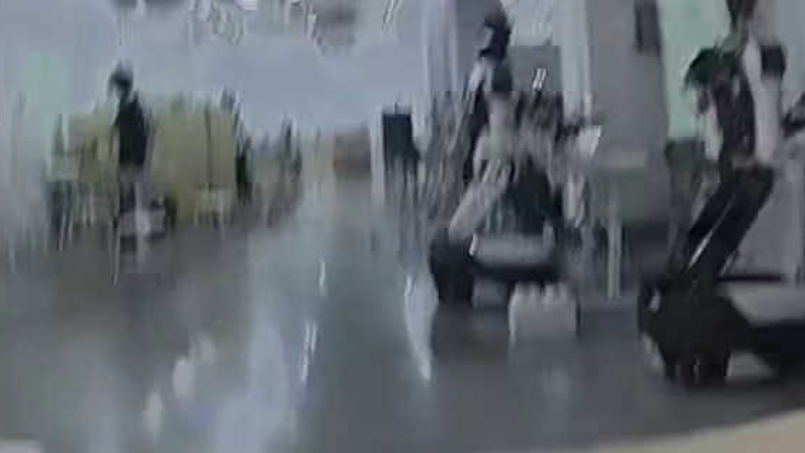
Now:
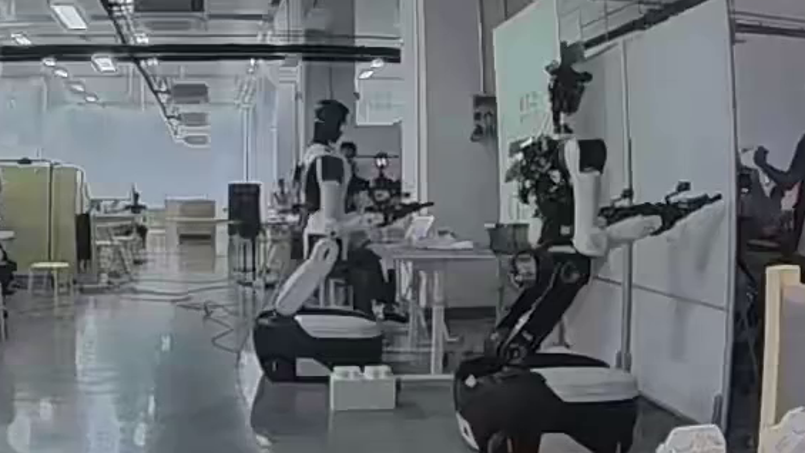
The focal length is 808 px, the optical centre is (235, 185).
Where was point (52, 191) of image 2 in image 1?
[209, 129]
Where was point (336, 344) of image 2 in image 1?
[510, 269]
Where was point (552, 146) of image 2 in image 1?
[730, 52]
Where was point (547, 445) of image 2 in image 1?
[735, 367]
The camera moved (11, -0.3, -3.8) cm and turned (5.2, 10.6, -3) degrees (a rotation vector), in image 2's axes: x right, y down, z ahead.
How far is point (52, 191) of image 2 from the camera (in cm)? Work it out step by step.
In image 1: (209, 129)
Lens distortion: small
Without the rotation = (209, 129) rotated by (-5.2, -10.6, 3) degrees = (58, 197)
Shift in x = 58 - 52 = 6 px, too small to triangulate
Depth ≈ 725.2 cm
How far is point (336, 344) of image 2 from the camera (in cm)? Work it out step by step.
In image 1: (510, 269)
Lens distortion: too large to triangulate
Depth ≈ 421.5 cm
